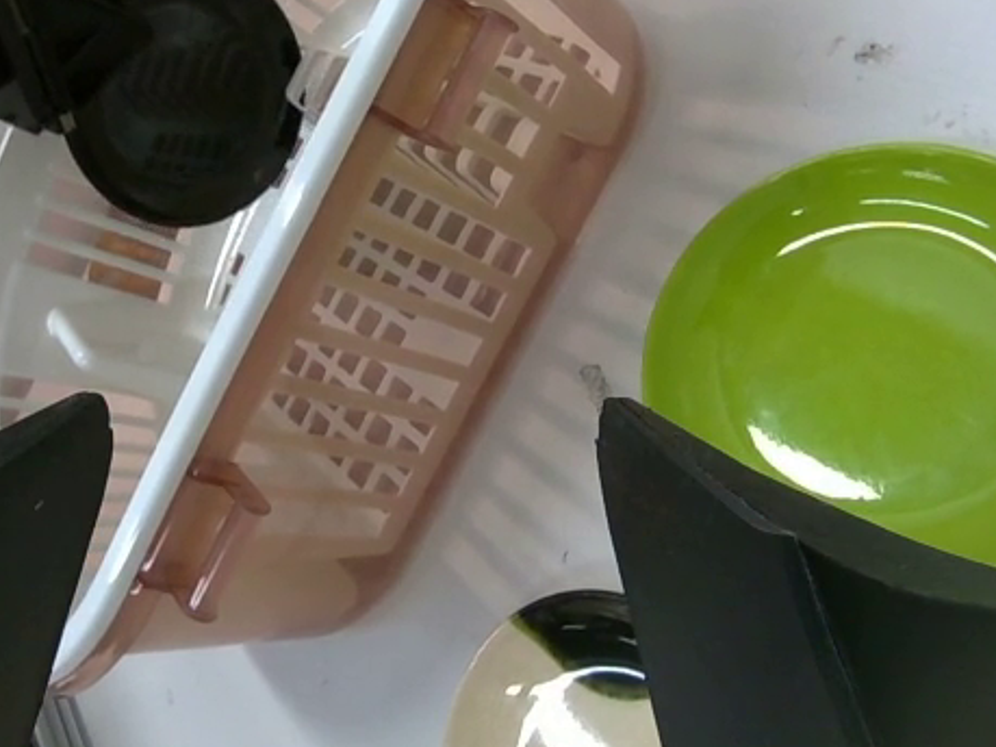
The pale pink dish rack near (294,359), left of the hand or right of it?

Left.

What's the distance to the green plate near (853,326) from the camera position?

29 cm.

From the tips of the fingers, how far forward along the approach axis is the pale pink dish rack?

9 cm.

